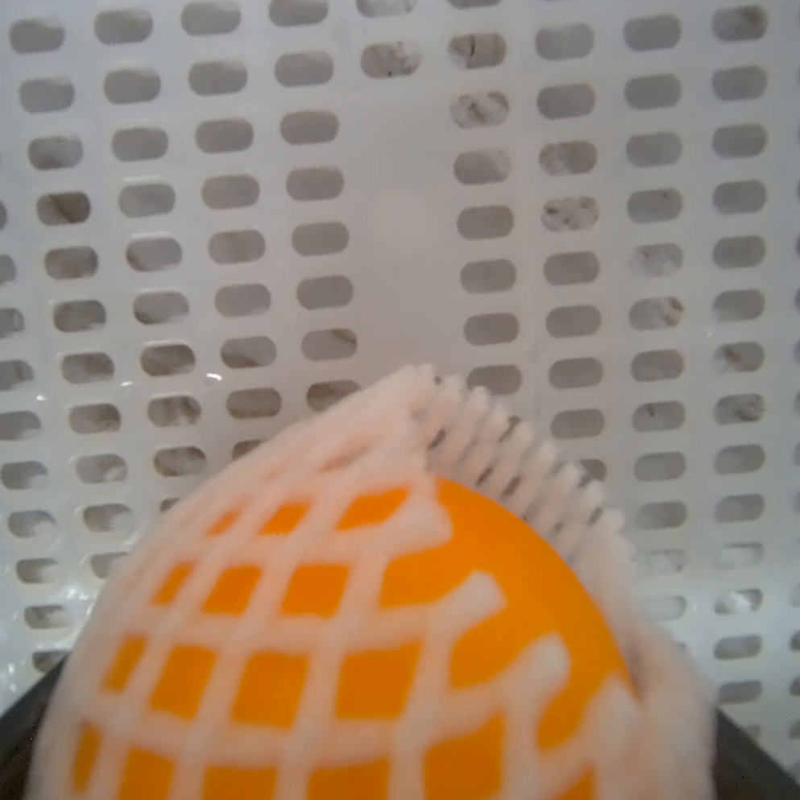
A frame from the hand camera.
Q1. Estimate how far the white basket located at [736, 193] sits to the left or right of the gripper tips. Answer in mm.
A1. right 70 millimetres

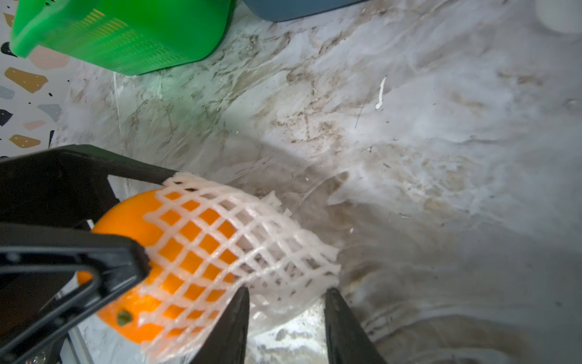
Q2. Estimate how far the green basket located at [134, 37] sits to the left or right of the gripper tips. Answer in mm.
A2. left 129 millimetres

